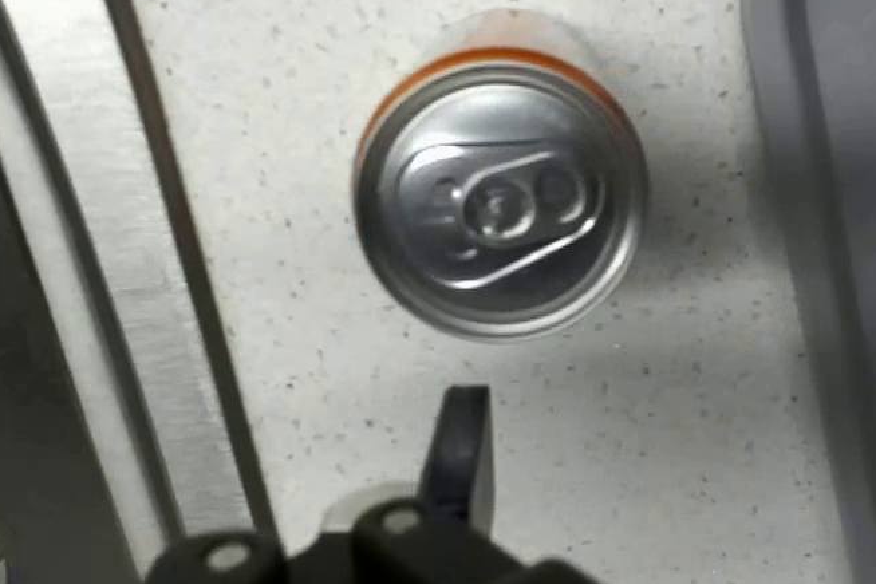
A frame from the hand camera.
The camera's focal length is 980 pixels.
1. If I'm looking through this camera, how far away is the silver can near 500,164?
0.177 m.
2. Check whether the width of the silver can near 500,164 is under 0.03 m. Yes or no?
No.
